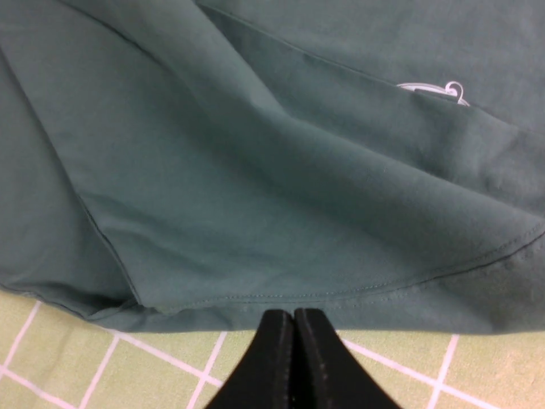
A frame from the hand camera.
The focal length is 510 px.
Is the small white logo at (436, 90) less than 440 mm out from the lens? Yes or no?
Yes
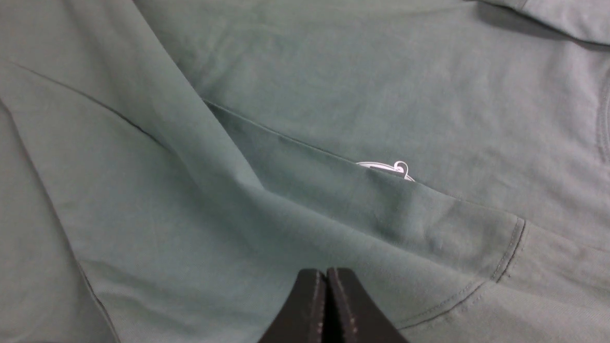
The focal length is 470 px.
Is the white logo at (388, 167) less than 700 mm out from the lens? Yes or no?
Yes
